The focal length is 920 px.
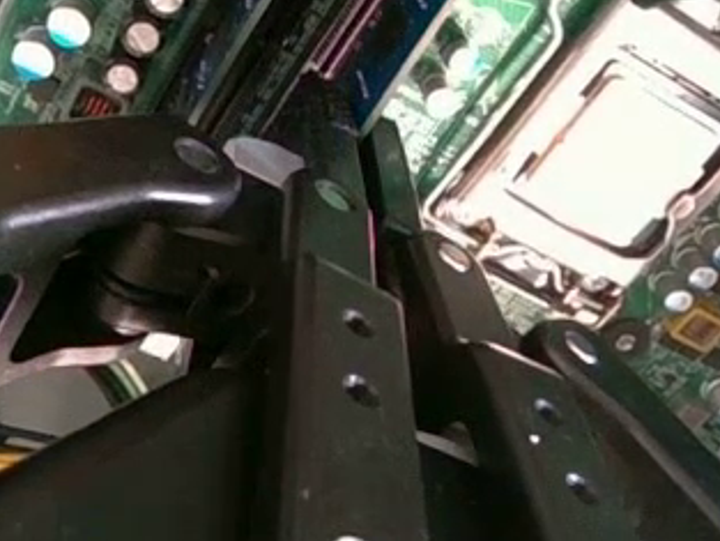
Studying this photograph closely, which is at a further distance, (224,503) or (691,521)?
(691,521)

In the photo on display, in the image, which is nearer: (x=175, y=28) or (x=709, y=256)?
(x=175, y=28)

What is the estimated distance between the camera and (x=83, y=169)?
10.0 cm

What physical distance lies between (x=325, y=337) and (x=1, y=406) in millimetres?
168

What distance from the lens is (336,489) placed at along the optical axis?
76mm

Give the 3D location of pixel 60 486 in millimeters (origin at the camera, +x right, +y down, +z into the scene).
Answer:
(-24, 17, 71)

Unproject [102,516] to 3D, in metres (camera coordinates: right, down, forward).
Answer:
(-0.020, 0.019, 0.070)

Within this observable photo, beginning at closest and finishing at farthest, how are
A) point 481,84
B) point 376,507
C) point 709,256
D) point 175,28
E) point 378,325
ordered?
point 376,507, point 378,325, point 175,28, point 481,84, point 709,256

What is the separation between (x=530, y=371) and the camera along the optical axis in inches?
4.23

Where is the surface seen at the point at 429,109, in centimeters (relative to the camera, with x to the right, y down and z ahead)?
(1.3, -3.2, 18.1)

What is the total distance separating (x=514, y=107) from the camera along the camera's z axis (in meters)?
0.180

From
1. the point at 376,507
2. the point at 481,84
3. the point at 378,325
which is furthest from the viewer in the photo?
the point at 481,84

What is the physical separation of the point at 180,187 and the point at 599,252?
117 mm

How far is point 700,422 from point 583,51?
10.6cm

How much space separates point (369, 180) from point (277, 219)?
0.030 metres

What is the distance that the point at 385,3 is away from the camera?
0.155 m

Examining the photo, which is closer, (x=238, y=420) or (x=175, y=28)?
(x=238, y=420)

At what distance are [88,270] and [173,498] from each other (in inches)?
1.68

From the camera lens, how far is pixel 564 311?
211 mm

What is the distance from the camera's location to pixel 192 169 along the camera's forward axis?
0.369ft

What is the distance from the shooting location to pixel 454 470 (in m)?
0.095

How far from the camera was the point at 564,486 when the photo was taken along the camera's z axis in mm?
90

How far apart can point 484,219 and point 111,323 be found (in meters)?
0.101
